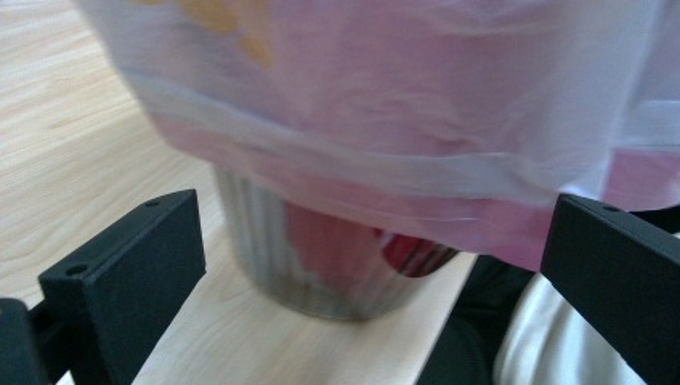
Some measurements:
For the log: distance between the point at <368, 348> and the point at <230, 299>?
[A] 20 cm
[B] 4 cm
[C] 41 cm
[D] 9 cm
[D]
For this photo, is the point at <331, 243> or the point at <242, 318> closer to the camera?
[A] the point at <242, 318>
[B] the point at <331, 243>
[B]
How much depth separates the point at <382, 366> from the point at <74, 169>?
[A] 6 cm
[B] 4 cm
[A]
What distance is the point at <384, 295> from the camera at?
[A] 21 cm
[B] 42 cm
[C] 60 cm
[D] 29 cm
[A]
